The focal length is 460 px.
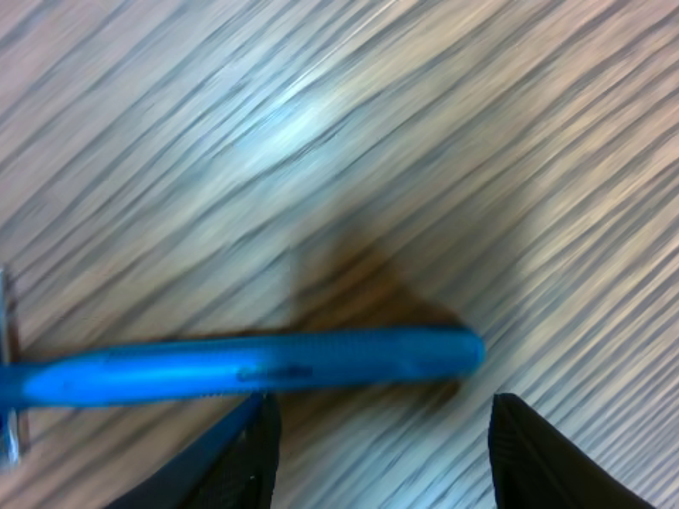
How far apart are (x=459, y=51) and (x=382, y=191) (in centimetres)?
3.7

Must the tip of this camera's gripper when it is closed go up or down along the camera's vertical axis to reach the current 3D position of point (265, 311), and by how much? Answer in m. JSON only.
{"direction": "up", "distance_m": 0.021}

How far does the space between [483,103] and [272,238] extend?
0.191 ft

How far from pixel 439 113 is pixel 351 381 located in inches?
2.54

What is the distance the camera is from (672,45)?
4.11 inches

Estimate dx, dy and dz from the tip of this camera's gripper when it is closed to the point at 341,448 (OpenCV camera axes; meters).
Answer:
(-0.007, 0.012, 0.016)

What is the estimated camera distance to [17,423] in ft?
0.36

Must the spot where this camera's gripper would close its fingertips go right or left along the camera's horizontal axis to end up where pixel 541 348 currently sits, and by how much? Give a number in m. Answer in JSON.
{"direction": "right", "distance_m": 0.042}

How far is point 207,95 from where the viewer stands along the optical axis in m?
0.10

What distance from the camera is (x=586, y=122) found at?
0.346 feet

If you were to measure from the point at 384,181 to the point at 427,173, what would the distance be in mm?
11

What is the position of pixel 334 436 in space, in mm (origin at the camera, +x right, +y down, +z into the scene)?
(-1, 43, 110)

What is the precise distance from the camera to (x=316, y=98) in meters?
0.10

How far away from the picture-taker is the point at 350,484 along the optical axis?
0.364ft

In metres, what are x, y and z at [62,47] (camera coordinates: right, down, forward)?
(-0.060, -0.045, 0.104)

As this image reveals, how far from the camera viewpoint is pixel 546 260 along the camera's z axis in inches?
4.24

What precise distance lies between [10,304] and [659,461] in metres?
0.16

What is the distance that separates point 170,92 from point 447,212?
0.07 m

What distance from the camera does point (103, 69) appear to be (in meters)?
0.10

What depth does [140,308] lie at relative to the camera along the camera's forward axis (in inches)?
4.24

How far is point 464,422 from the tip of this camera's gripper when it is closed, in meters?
0.03

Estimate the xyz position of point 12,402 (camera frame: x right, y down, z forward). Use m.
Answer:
(-0.071, 0.032, 0.105)
